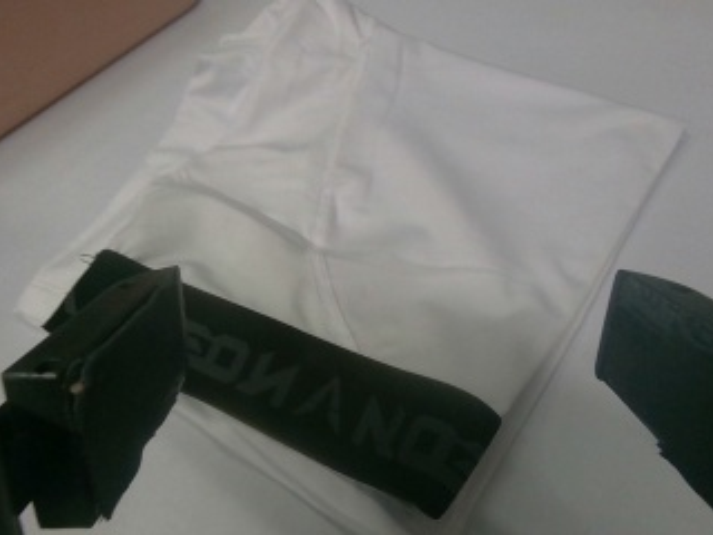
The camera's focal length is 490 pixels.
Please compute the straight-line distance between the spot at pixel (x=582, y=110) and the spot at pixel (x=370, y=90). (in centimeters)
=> about 10 cm
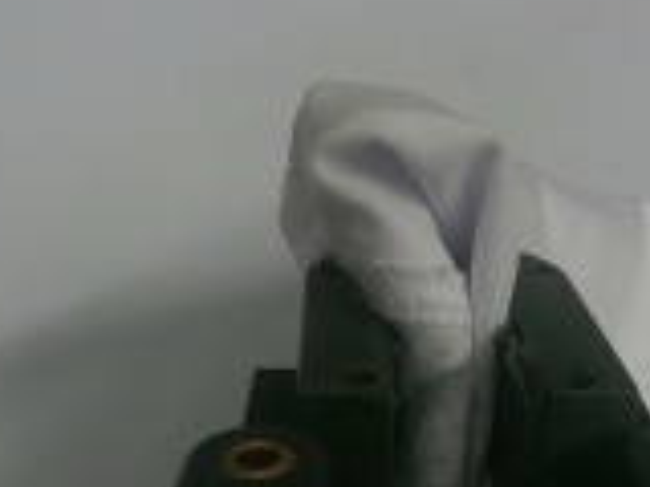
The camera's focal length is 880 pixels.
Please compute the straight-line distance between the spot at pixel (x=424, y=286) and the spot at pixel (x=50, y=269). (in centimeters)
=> about 12 cm
